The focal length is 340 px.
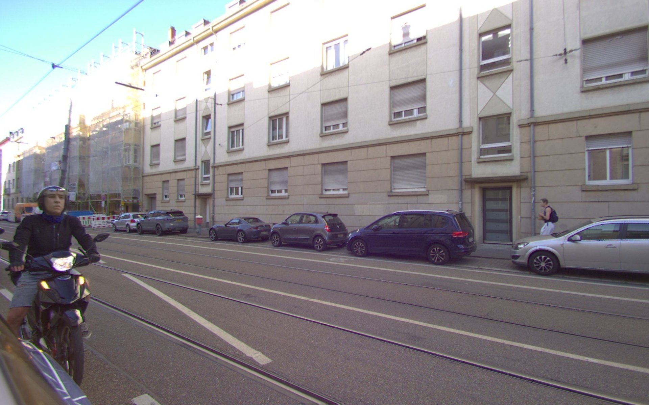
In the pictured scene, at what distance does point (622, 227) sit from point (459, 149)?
21.9ft

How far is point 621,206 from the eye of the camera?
10658mm

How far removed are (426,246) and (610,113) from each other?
24.0ft

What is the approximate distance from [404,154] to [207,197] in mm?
15459

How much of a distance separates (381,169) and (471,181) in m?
4.02

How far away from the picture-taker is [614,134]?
10963 millimetres

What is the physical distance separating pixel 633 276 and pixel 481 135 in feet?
22.8

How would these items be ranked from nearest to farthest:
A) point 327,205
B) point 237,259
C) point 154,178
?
1. point 237,259
2. point 327,205
3. point 154,178

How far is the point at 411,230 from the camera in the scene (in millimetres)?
10795

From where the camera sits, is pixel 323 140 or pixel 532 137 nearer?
pixel 532 137

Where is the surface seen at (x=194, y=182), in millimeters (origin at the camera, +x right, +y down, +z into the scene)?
(-9620, -1438, 25870)

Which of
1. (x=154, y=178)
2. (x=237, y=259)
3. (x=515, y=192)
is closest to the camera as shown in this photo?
(x=237, y=259)

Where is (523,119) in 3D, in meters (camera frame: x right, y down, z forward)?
(7.47, -2.92, 12.34)

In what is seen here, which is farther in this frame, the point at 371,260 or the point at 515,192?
the point at 515,192

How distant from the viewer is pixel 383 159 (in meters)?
15.9

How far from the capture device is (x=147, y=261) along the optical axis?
32.7 ft

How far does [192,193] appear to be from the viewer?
26.0m

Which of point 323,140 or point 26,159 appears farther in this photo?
point 26,159

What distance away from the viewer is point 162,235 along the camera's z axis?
70.0 feet

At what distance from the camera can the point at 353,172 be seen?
1694 cm

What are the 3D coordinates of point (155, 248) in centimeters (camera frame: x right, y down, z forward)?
(-666, 186, 1366)

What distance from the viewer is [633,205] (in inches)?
414

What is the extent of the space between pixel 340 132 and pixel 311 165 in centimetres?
255
